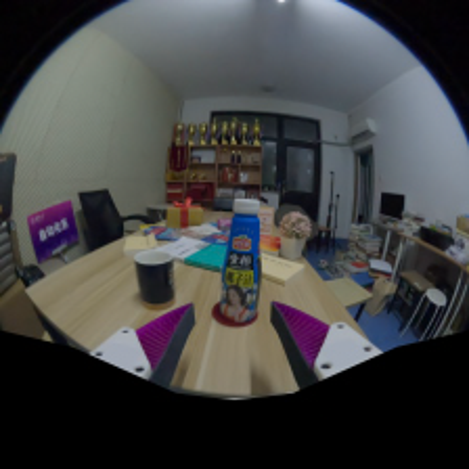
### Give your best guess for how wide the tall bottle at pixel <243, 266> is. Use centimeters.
Approx. 5.8 centimeters.

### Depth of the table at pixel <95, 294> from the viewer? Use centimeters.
Approx. 31.5 centimeters.

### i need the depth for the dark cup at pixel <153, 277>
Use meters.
Approx. 0.306 meters.

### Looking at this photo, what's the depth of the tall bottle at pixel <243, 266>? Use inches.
Approx. 11.4 inches.

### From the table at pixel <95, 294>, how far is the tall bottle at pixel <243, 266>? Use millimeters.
Approx. 356 millimeters.

